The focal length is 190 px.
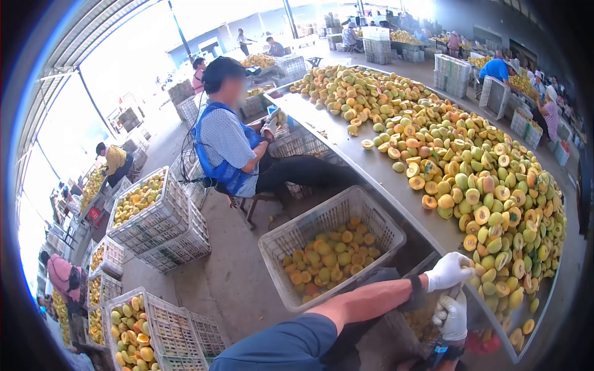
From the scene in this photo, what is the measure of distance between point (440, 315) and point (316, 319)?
0.288m

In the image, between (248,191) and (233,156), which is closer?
(233,156)

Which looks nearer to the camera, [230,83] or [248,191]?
[230,83]

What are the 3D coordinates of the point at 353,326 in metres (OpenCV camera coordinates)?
(0.119, 0.318, 0.354)

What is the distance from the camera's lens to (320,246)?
33.16 inches

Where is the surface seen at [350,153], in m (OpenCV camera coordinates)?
(0.213, -0.171, 0.834)

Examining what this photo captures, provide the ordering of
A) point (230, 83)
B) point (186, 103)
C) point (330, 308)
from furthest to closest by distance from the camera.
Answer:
1. point (186, 103)
2. point (230, 83)
3. point (330, 308)

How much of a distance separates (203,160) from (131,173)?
6.725 ft

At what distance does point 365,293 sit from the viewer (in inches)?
12.91

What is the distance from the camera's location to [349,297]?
0.330 metres

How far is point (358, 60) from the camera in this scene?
260.2 cm

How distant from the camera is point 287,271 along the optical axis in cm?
85.5

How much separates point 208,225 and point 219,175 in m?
0.495

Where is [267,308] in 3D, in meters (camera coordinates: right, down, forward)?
(-0.178, 0.588, 0.812)

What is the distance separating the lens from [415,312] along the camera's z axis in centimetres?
56.9

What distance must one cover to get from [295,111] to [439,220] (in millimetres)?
964

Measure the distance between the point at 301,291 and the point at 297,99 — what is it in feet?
4.068

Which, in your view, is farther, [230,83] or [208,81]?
[230,83]

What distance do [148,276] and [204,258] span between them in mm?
552

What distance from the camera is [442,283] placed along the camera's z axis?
287mm

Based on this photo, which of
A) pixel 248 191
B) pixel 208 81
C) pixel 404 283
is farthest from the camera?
pixel 248 191

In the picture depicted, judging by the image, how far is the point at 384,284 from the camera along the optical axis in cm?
34.0

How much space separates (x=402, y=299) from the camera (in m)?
0.310
